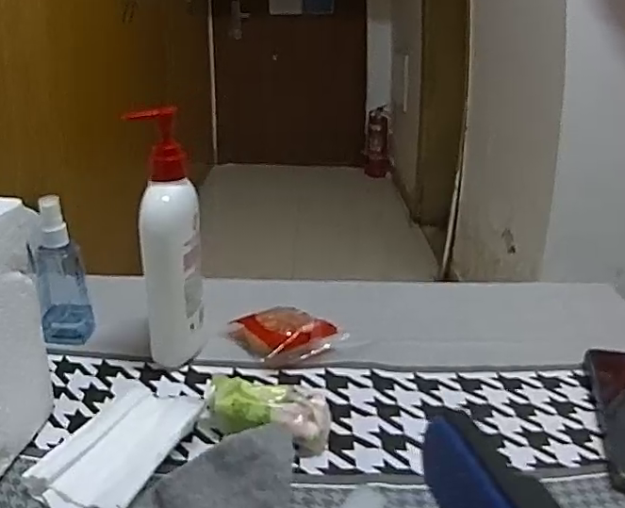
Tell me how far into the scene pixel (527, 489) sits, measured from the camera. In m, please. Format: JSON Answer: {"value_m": 0.086}
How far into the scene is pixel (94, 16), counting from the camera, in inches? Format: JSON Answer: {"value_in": 62.7}
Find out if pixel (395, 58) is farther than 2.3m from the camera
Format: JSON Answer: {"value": true}
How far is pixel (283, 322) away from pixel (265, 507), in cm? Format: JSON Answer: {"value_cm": 20.3}
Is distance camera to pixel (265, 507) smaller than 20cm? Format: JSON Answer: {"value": false}
